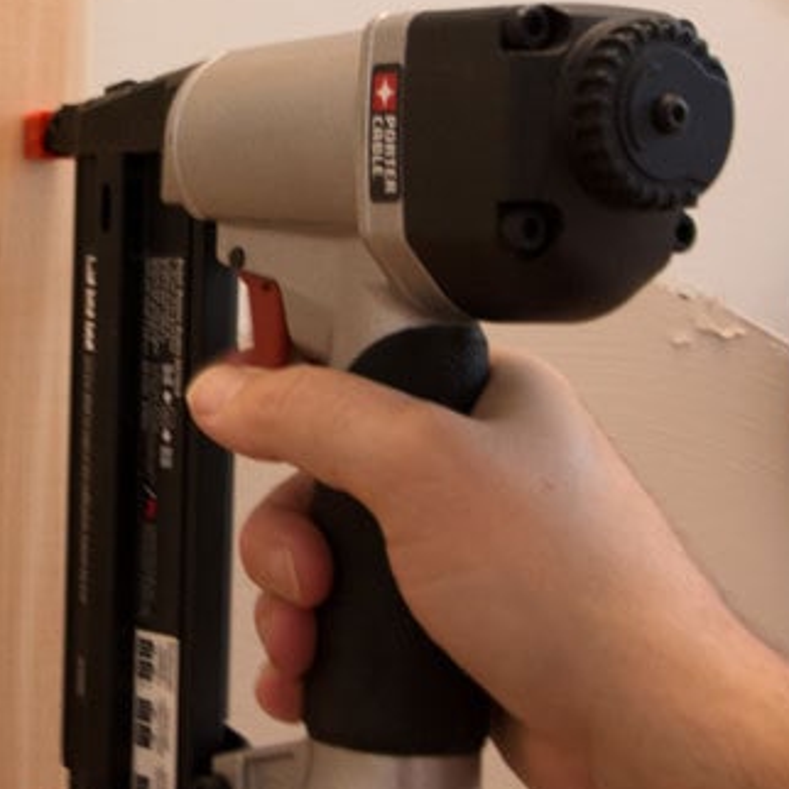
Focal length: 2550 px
For the log: distance between pixel (410, 297) and the black rubber grip at pixel (368, 601)?
7.2 cm.
Find the distance between the black rubber grip at pixel (368, 601) and the camera.
58.9 cm.
distance from camera to the nail gun at pixel (388, 295)?
58.0 cm.
Depth reading at pixel (420, 677)?
57.9 cm.
